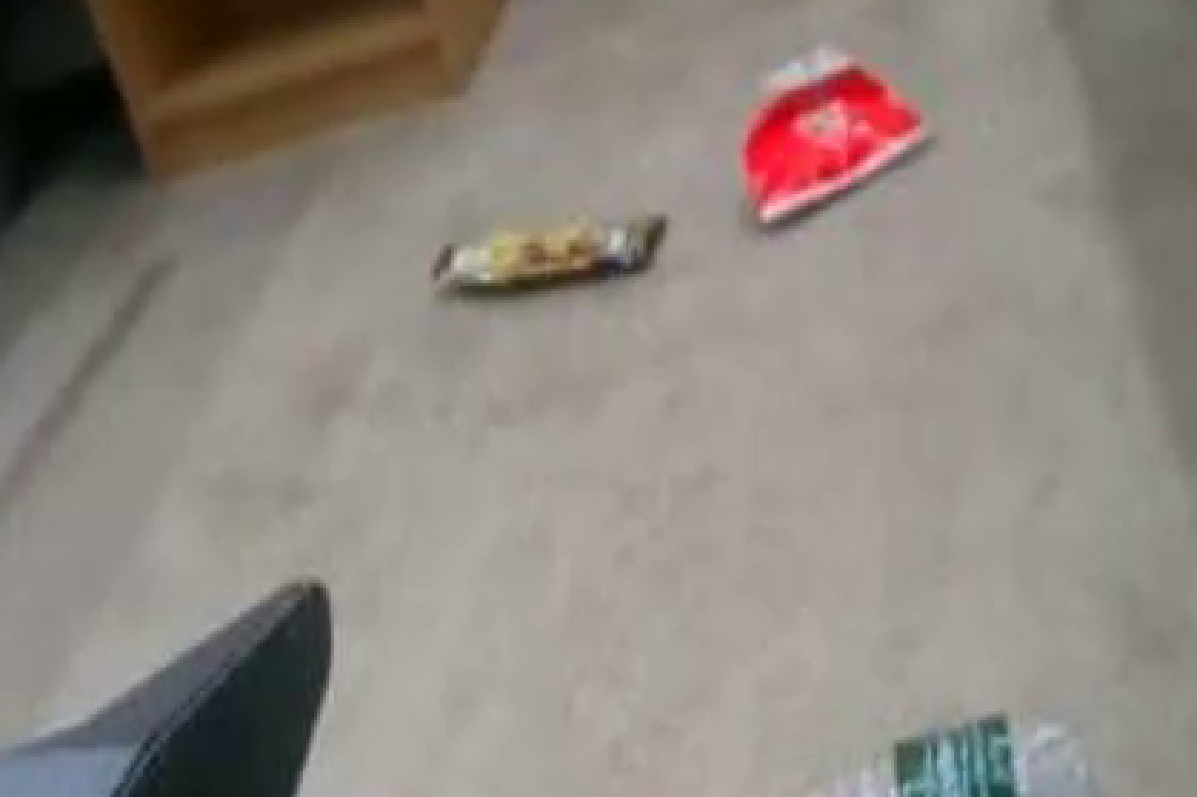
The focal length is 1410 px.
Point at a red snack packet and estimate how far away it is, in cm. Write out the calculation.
Pixel: (827, 129)
Edges: (742, 164), (893, 89)
Size in pixels = √((893 - 742)² + (164 - 89)²) = 169 px
Physical size ≈ 14.6 cm
Distance from the camera = focal length × physical size / size in pixels = 1410 × 14.6 / 169 = 121.8 cm
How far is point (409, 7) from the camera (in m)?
1.657
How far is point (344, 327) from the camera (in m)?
1.262
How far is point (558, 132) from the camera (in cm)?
146.5
